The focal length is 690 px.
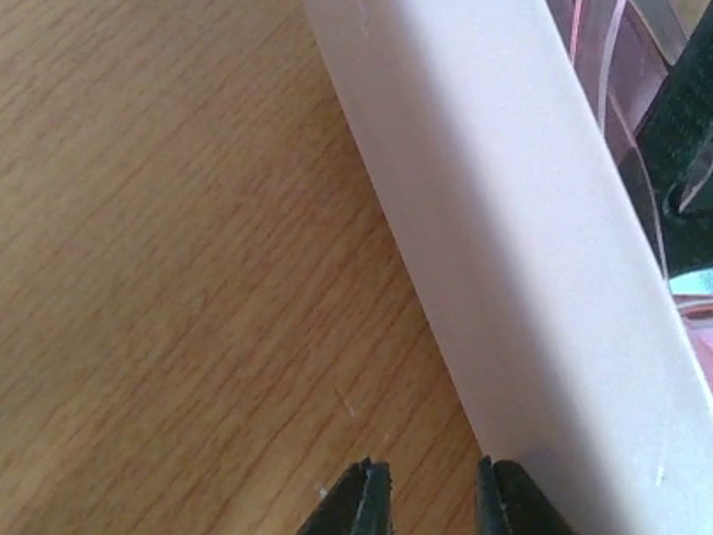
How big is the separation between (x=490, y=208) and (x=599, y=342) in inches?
0.68

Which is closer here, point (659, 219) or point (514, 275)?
point (514, 275)

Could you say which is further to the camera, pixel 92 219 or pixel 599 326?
pixel 92 219

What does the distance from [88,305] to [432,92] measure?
0.080 m

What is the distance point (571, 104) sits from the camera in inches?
2.73

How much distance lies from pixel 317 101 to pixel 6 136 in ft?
0.187

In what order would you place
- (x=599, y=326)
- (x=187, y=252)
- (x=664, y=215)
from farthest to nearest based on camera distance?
(x=187, y=252), (x=664, y=215), (x=599, y=326)

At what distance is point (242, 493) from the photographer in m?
0.125

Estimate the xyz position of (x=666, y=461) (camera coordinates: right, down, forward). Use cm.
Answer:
(3.1, 1.9, 6.6)

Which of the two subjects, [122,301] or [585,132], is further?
[122,301]

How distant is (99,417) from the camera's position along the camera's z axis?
0.121 m

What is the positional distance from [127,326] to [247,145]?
0.041 m

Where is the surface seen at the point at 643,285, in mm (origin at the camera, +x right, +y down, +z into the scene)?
(29, 2, 68)

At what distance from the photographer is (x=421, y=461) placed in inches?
5.33

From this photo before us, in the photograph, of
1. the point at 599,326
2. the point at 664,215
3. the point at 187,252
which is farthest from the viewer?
the point at 187,252

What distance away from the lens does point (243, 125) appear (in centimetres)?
13.8

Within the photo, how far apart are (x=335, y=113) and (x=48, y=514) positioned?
8.9 cm

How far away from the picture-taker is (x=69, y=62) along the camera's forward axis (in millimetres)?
131

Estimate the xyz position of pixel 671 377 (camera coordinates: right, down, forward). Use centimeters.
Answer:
(3.2, 1.1, 6.7)

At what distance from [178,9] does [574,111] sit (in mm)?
96

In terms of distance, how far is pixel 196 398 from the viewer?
0.414ft

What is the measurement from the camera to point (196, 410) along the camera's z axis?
0.413ft

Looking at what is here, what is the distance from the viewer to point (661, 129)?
107mm
